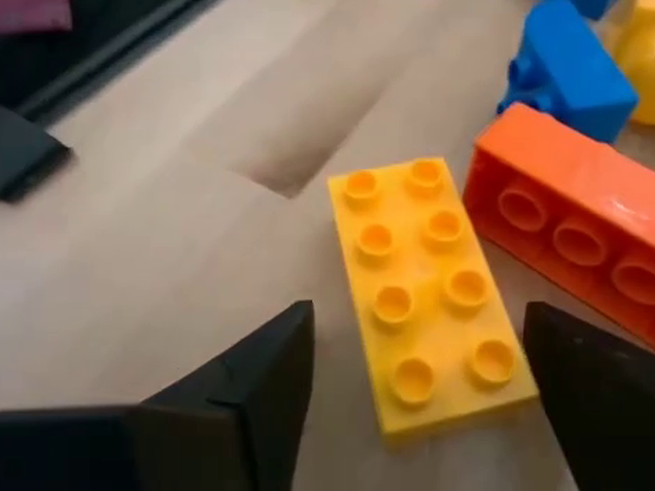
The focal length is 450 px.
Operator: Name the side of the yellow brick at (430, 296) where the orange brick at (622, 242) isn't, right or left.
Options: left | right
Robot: left
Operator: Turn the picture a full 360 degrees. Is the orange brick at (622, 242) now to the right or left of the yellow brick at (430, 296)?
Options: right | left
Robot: right
